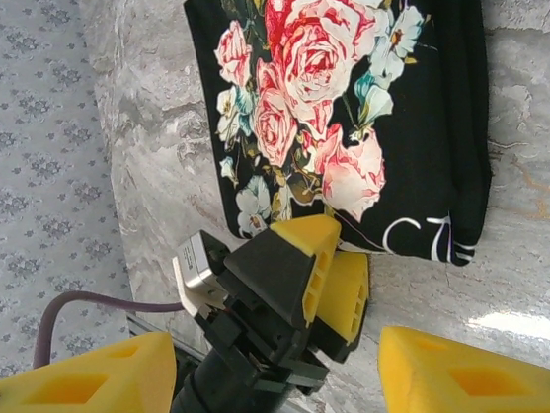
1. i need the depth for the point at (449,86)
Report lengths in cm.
It's 18.7 cm away.
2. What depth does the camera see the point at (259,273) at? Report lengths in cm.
The camera is 21.0 cm from the point at (259,273).
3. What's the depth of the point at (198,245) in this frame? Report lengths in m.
Its depth is about 0.280 m.
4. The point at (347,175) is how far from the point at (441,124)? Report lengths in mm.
That's roughly 62 mm.
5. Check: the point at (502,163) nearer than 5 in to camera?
Nope.
